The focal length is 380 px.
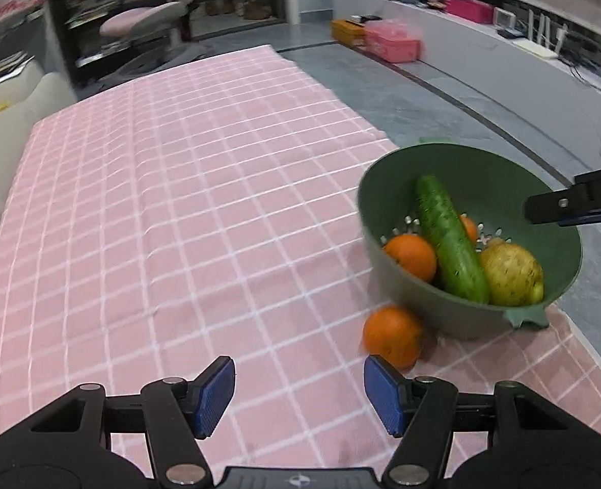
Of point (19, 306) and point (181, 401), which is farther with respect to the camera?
point (19, 306)

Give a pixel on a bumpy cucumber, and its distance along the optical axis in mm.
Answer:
(449, 238), 272 mm

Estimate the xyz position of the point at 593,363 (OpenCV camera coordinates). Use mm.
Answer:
(263, 100, 253)

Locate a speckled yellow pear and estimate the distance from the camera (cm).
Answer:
[513,274], 25.3 cm

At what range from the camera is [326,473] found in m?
0.06

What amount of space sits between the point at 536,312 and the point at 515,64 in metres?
1.58

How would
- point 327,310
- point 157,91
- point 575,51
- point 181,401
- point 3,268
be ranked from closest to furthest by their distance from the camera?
1. point 181,401
2. point 327,310
3. point 3,268
4. point 157,91
5. point 575,51

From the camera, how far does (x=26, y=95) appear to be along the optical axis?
0.96 m

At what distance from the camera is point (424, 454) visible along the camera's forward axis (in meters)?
0.06

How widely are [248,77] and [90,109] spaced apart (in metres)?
0.35

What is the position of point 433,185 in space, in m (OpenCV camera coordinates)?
(0.119, -0.054, 0.325)

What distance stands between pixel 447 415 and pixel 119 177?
0.52 meters

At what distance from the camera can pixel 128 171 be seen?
49.4cm

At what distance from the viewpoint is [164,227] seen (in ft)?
1.32

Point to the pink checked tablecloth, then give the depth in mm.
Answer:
(169, 213), 418 mm

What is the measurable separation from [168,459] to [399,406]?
0.06 metres

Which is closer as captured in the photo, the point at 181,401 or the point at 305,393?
the point at 181,401

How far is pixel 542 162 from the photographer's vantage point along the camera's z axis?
1.17m

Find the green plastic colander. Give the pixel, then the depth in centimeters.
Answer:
(399, 177), 34.4 centimeters

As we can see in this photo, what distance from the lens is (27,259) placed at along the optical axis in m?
0.39

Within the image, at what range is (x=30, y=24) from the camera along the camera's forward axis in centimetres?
166.3
